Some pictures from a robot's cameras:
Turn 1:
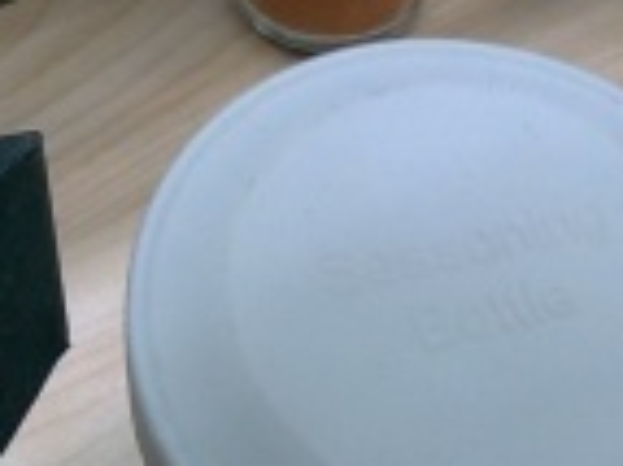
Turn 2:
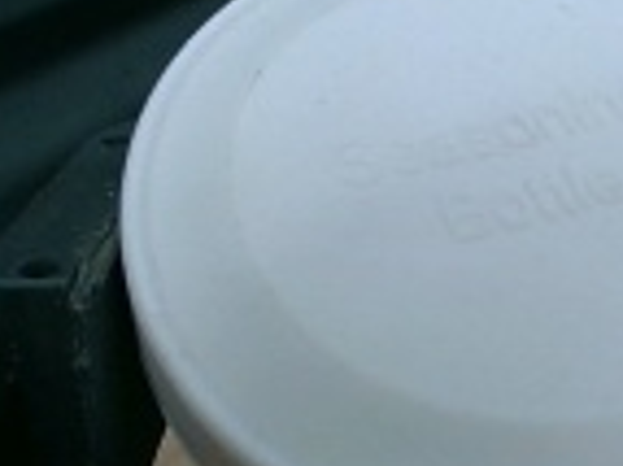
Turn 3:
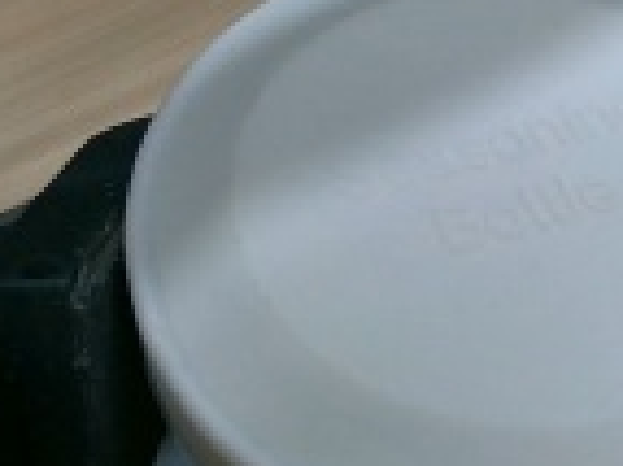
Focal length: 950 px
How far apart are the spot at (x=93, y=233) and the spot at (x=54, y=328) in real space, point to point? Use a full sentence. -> The straight-line distance between the spot at (x=93, y=233) and the spot at (x=54, y=328) is 1.0 cm.
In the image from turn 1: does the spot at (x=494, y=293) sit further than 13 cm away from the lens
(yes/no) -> No.
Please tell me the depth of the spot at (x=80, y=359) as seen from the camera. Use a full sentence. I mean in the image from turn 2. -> The camera sees the spot at (x=80, y=359) at a depth of 7.6 cm.
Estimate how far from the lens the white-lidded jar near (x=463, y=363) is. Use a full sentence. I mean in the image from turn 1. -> The estimated depth of the white-lidded jar near (x=463, y=363) from the camera is 7.4 cm.
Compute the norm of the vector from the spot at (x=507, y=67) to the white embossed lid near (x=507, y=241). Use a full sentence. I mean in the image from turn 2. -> The segment joining the spot at (x=507, y=67) and the white embossed lid near (x=507, y=241) has a length of 1.9 cm.
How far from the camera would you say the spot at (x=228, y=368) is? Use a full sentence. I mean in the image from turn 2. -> Along the camera's viewing axis, the spot at (x=228, y=368) is 6.8 cm out.
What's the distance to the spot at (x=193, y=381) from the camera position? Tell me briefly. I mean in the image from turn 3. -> The spot at (x=193, y=381) is at a depth of 6.4 cm.
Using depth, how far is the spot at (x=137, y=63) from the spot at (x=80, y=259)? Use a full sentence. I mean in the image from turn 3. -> Between the spot at (x=137, y=63) and the spot at (x=80, y=259), the distance is 31.3 cm.
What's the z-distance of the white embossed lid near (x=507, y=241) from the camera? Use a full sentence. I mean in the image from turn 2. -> The estimated depth of the white embossed lid near (x=507, y=241) from the camera is 7.2 cm.
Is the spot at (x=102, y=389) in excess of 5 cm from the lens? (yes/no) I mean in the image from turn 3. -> Yes.
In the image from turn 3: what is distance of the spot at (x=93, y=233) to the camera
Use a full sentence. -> The distance between the lens and the spot at (x=93, y=233) is 8.1 cm.
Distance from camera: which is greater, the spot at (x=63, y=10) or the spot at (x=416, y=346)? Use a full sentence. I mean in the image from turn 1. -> Checking the spot at (x=63, y=10) against the spot at (x=416, y=346), the farther from the camera turns out to be the spot at (x=63, y=10).
